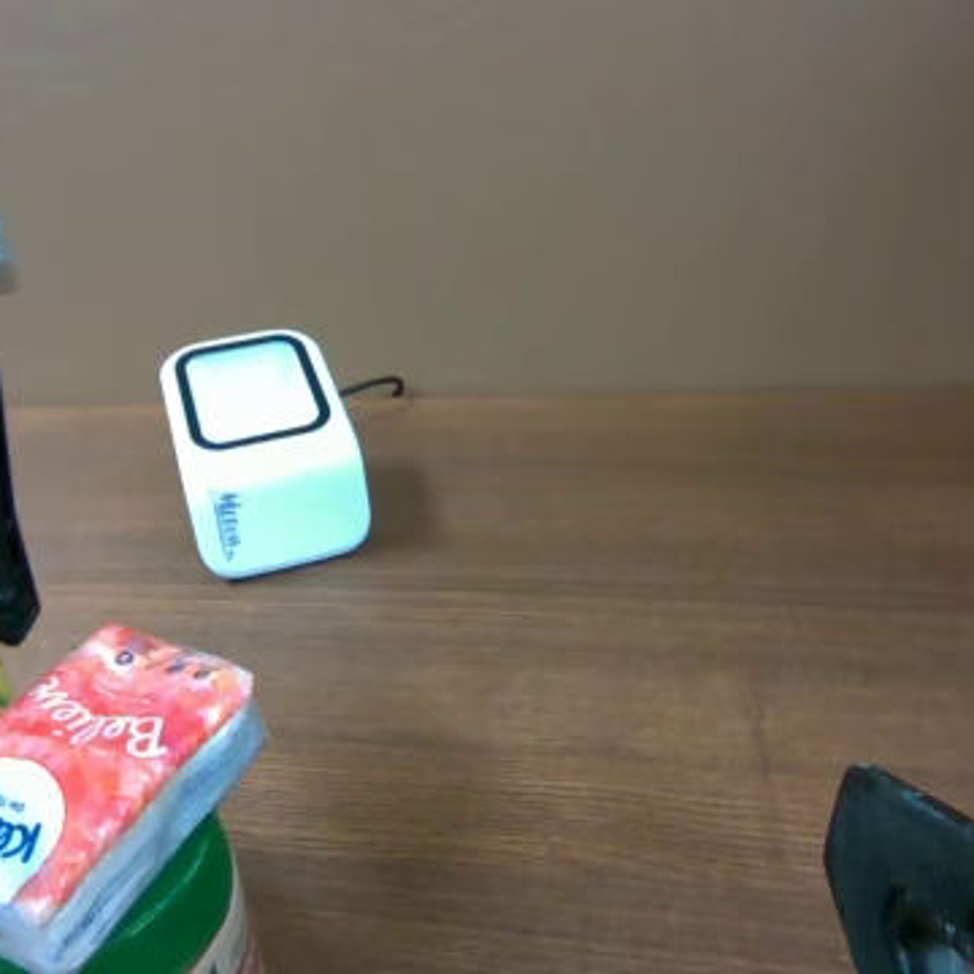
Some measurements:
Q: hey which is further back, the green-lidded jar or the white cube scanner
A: That would be the white cube scanner.
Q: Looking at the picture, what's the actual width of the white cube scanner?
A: I'd put it at 8.7 centimeters.
